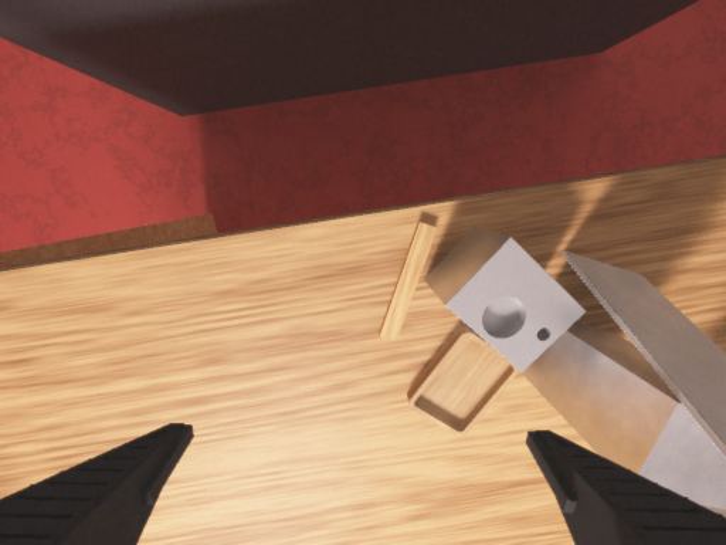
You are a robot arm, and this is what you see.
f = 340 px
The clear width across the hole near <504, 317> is 3.4 centimetres.
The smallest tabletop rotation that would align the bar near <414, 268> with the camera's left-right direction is 72 degrees.
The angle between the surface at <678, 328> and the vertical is 21 degrees.
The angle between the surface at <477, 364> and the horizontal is 0 degrees.
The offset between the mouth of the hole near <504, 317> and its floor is 1.3 centimetres.
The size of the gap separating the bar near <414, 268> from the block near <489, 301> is 0.7 centimetres.
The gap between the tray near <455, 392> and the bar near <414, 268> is 4.6 centimetres.
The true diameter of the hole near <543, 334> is 1.1 centimetres.
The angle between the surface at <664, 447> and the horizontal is 0 degrees.
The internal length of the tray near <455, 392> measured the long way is 8.8 centimetres.
